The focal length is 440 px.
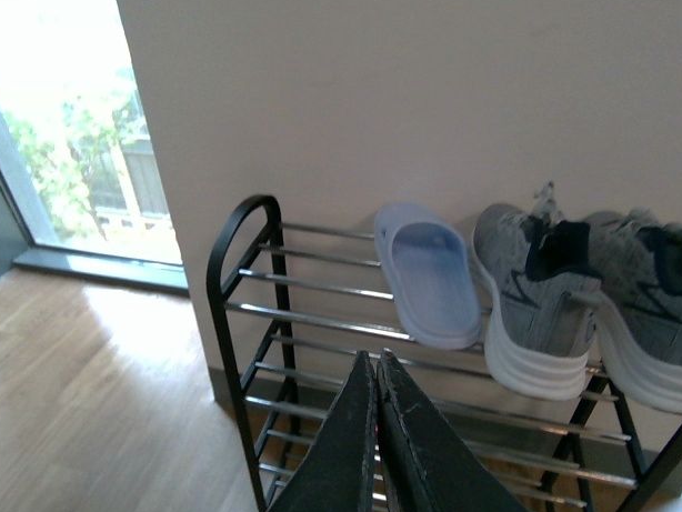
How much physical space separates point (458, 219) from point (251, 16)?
1.115 feet

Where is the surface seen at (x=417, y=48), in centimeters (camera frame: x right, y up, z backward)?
(8.1, 22.2, -47.4)

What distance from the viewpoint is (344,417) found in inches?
2.95

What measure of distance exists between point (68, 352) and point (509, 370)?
1185 mm

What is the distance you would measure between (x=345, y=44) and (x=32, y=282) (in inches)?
55.25

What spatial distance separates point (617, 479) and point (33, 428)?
109.3 cm

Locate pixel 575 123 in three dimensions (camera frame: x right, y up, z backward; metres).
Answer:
(0.256, 0.144, -0.483)

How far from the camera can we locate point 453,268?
471mm

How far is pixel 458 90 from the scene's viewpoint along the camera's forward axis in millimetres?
488

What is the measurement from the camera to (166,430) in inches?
36.92

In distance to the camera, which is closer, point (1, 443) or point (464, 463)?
point (464, 463)

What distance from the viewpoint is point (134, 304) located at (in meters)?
1.314

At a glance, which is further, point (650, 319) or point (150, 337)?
point (150, 337)

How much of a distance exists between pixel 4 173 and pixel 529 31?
5.169 ft

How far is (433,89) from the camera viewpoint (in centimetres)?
49.3

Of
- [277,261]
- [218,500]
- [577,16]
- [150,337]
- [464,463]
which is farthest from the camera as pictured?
[150,337]

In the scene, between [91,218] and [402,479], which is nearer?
[402,479]

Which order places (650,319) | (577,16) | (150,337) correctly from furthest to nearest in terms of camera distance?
(150,337)
(577,16)
(650,319)

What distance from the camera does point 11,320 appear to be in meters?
1.265

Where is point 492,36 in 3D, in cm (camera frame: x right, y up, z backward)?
(15.5, 22.5, -45.5)

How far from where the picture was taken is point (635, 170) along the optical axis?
49.5cm

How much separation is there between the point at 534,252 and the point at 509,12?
0.825 feet

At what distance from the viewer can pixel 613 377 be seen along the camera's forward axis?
0.358 metres
